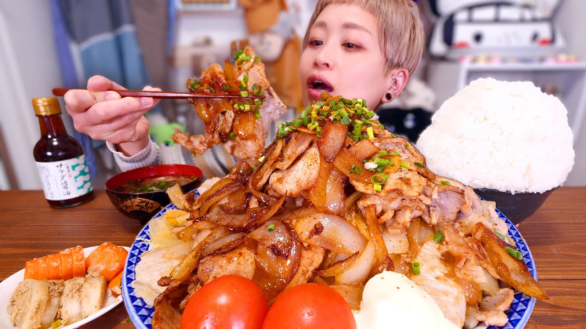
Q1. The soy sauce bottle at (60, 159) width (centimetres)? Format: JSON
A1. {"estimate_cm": 5.7}

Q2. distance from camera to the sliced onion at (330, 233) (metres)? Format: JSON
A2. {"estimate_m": 0.255}

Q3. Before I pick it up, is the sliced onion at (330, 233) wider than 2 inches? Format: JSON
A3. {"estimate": false}

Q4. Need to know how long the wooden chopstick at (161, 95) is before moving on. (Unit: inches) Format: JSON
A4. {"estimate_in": 7.9}

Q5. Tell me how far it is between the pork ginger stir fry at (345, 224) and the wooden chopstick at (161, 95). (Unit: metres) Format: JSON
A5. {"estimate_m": 0.206}

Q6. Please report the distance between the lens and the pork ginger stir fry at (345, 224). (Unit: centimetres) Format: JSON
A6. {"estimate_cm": 26.1}

